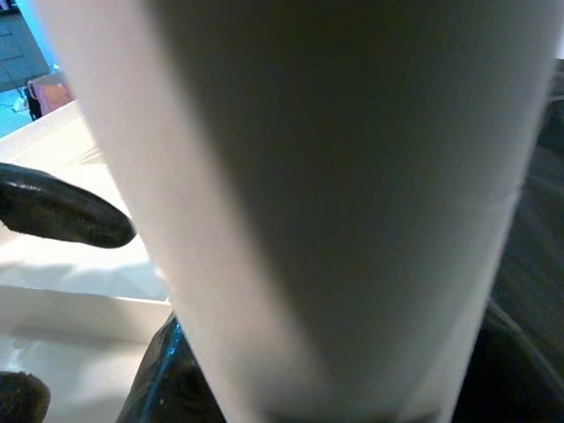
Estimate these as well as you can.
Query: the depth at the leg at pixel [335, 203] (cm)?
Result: 4.6
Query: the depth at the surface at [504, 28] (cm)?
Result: 5.7
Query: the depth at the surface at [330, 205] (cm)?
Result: 4.6
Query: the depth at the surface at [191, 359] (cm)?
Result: 6.2
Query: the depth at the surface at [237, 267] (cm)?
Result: 5.3
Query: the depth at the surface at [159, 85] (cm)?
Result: 4.5
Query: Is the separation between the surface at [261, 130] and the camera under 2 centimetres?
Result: Nope
